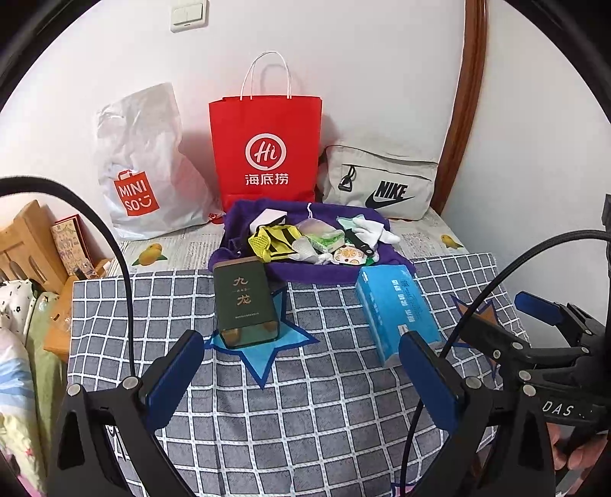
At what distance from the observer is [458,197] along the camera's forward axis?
663 millimetres

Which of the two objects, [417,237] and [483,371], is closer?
[483,371]

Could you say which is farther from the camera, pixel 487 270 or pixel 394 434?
pixel 487 270

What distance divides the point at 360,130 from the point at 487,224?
1.606 ft

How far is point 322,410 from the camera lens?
0.858 feet

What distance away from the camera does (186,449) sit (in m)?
0.20

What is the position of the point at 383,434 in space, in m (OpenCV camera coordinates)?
(0.110, 0.224, 0.238)

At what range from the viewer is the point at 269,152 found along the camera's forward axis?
445 millimetres

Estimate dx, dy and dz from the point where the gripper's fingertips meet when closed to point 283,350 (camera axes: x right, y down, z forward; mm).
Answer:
(-25, 88, 192)

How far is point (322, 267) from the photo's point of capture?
39.2cm

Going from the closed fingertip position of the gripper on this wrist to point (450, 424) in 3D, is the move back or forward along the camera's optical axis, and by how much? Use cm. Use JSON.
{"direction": "back", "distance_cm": 7.6}

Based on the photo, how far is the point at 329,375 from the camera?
0.30 metres

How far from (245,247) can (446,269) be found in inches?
16.70

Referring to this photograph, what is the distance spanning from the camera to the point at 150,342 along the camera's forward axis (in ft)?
0.99

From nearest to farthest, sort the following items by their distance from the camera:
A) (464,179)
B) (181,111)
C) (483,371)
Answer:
(483,371) → (181,111) → (464,179)

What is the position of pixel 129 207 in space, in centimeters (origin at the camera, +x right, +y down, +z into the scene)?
(-35.1, -11.9, 37.4)

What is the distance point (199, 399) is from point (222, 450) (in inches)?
2.96

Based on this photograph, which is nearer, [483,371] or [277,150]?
[483,371]

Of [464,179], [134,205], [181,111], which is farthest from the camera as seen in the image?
[464,179]

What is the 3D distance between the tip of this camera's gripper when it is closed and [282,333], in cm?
22.7

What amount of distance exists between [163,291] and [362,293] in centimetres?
34.2

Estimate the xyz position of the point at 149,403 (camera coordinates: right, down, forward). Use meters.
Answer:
(-0.051, 0.047, 0.057)

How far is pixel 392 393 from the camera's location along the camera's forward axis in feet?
0.91

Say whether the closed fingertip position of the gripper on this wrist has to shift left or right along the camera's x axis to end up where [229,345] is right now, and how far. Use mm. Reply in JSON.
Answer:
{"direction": "left", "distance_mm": 101}

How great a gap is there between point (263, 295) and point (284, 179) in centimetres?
29.2

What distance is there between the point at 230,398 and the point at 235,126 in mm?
472

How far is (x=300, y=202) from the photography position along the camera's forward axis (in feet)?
1.74
